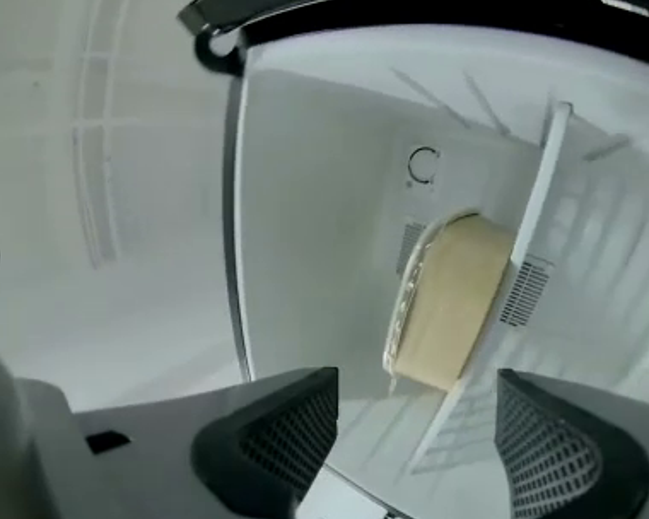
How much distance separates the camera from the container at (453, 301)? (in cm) 11.9 cm
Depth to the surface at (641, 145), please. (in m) 0.061 m
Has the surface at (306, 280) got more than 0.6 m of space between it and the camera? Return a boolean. False
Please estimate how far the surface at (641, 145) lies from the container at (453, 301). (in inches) 5.5 in
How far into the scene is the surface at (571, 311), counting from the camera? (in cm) 19.6 cm
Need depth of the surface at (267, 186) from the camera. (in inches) 8.1 in
